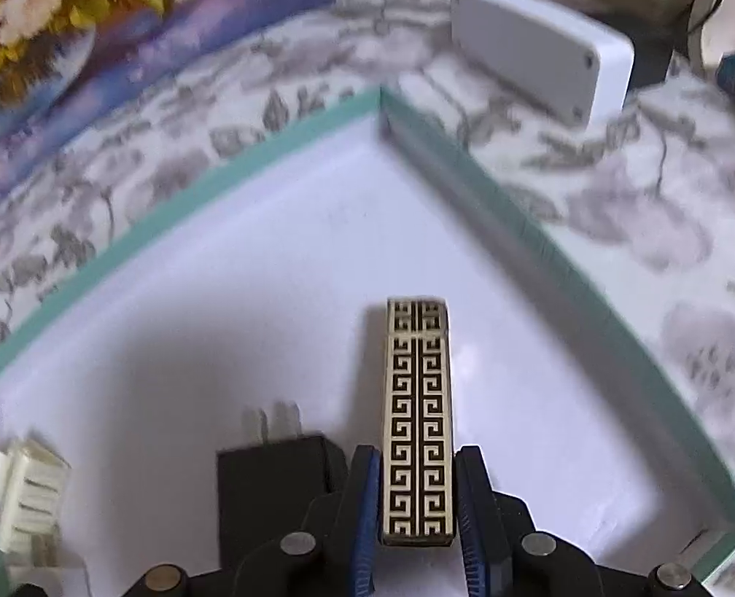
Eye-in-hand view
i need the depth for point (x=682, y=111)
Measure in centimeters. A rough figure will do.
19 cm

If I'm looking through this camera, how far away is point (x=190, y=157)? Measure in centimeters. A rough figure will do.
26 cm

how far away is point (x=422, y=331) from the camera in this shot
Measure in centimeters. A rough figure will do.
14 cm

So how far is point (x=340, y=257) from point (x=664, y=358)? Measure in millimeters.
135 mm

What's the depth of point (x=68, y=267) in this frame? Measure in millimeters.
244 mm

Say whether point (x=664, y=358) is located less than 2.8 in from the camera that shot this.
nope

